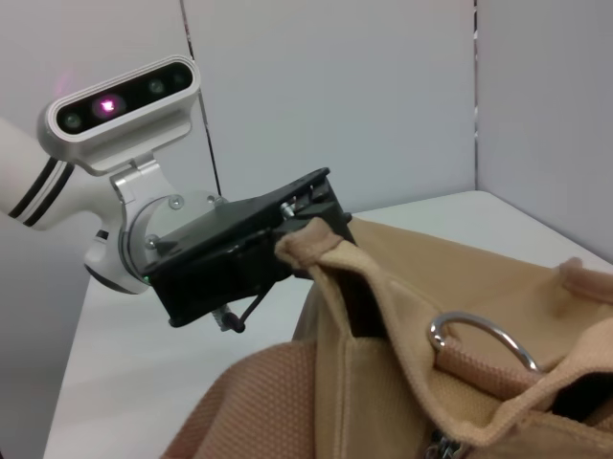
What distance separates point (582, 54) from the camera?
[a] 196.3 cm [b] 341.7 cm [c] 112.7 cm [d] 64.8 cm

[d] 64.8 cm

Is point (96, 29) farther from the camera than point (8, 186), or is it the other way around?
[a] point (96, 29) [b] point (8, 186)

[a] point (96, 29)

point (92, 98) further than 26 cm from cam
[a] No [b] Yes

[b] Yes

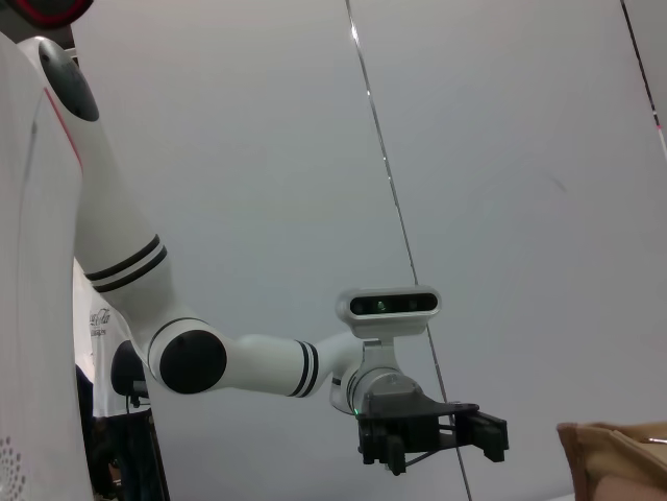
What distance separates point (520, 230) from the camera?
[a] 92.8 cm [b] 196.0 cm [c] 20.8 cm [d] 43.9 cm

[a] 92.8 cm

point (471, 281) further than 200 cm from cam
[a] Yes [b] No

[b] No

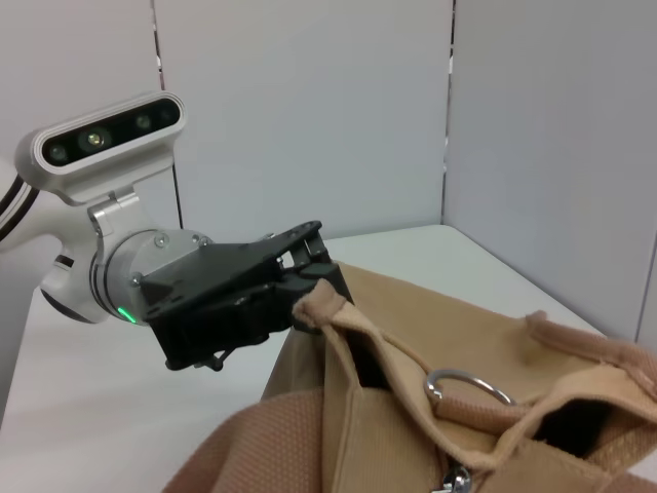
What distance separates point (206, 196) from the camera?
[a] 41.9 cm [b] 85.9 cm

[b] 85.9 cm

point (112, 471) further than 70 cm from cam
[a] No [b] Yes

[a] No

